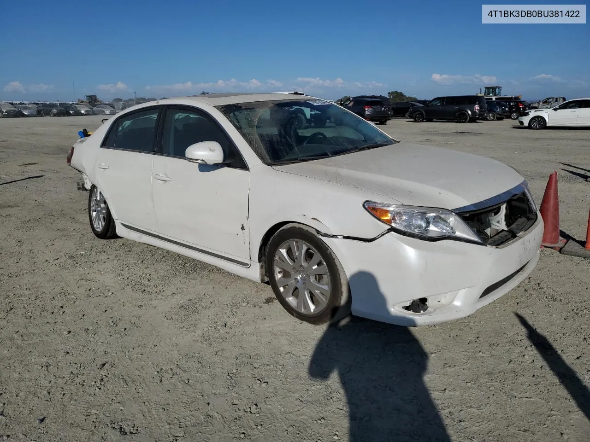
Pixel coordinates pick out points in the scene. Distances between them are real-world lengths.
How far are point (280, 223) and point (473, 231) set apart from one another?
1.34m

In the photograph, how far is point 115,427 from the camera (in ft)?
8.64

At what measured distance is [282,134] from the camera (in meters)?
4.16

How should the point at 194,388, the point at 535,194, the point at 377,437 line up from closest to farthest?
the point at 377,437, the point at 194,388, the point at 535,194

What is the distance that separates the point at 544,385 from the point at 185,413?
205 cm

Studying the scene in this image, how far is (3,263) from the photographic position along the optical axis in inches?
203

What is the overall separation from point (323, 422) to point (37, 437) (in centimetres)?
150

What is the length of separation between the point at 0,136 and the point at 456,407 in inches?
914

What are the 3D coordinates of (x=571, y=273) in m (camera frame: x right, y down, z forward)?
(2.51, 0.48, 4.47)

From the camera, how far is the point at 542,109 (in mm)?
23078

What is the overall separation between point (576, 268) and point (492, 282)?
1.95 metres

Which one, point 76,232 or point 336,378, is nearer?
point 336,378

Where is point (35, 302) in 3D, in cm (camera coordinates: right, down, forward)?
(-222, 70, 421)

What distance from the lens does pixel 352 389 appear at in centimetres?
289

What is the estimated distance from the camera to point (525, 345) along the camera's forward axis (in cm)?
328

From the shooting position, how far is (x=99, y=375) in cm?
311

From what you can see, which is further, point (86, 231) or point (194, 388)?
point (86, 231)

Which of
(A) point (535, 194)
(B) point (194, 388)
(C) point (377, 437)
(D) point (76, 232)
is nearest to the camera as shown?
(C) point (377, 437)

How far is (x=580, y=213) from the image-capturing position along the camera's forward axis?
21.5 ft

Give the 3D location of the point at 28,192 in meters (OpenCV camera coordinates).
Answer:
(-4.72, -0.50, 8.70)

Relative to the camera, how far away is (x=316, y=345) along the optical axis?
3.37m

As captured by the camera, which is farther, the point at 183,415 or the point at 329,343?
the point at 329,343

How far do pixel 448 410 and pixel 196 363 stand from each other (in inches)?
62.2
